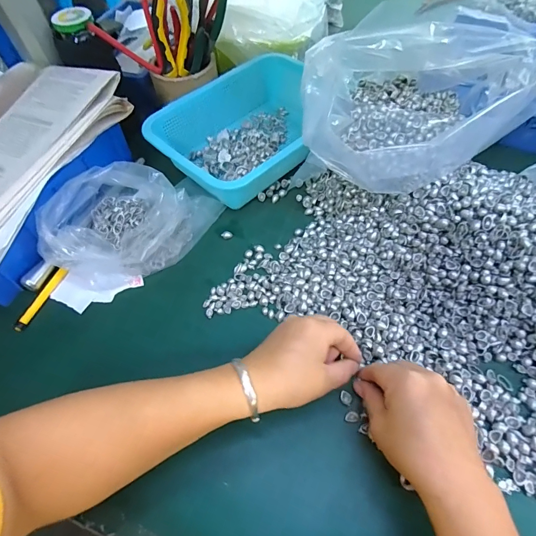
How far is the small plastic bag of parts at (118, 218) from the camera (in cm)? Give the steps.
Edge pixels: (37, 212), (224, 210)
Actual size ≈ 22.9 cm
Apparent size = sqrt((224 - 37)^2 + (212 - 210)^2) = 187 px
Focal length ≈ 360 px
Depth = focal length * actual size / apparent size = 360 * 22.9 / 187 = 44.1 cm
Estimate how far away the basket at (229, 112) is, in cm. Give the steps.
Edge pixels: (159, 151), (302, 63)
Actual size ≈ 24.8 cm
Apparent size = sqrt((302 - 159)^2 + (151 - 63)^2) = 168 px
Depth = focal length * actual size / apparent size = 360 * 24.8 / 168 = 53.1 cm
